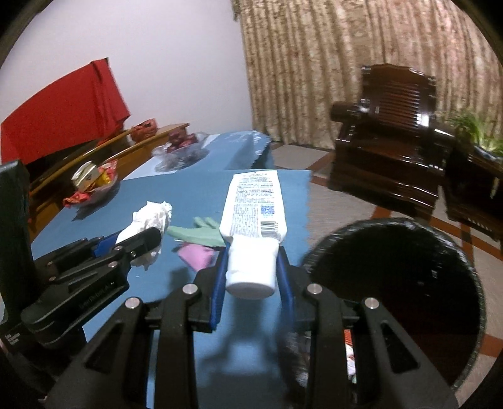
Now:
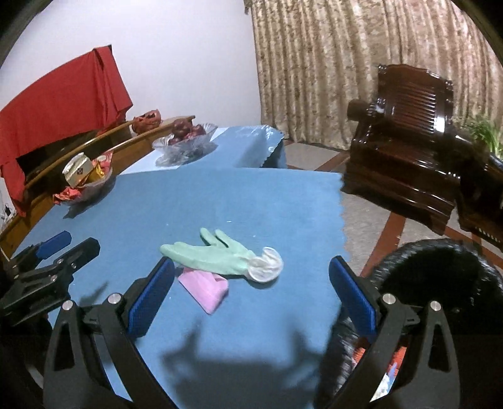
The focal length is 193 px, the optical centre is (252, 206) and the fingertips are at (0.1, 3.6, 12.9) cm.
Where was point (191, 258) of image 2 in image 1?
[187, 235]
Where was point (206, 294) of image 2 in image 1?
[197, 260]
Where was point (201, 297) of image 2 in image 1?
[193, 262]
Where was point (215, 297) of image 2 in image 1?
[204, 262]
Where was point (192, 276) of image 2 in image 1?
[187, 248]
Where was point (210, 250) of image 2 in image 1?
[201, 230]
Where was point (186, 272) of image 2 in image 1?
[183, 246]
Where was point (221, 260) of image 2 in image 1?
[210, 236]
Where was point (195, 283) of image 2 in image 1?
[188, 253]
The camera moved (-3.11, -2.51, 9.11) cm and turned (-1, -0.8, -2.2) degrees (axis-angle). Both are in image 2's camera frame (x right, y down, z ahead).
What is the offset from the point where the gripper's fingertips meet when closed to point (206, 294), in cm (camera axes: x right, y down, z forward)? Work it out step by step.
Match in image 1: (197, 260)
Lens distortion: too large to triangulate
Depth by eye ~ 20.2 cm
Right of the camera ~ -5.3 cm
Down from the camera ~ 10.2 cm
From the fingertips = (right, down, depth) - fingertips = (-5.3, 10.2, 20.2) - (0.1, 3.6, 12.9) = (-5.4, 6.6, 7.3) cm
If I closed now, would that point be between the fingertips? no
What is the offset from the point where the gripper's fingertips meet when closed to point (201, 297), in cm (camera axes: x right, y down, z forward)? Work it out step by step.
Match in image 1: (193, 262)
Lens distortion: too large to triangulate
Depth by eye ~ 20.4 cm
Right of the camera ~ -5.9 cm
Down from the camera ~ 10.8 cm
From the fingertips = (right, down, depth) - fingertips = (-5.9, 10.8, 20.4) - (0.1, 3.6, 12.9) = (-6.0, 7.2, 7.5) cm
If I closed now, would that point be between the fingertips? no
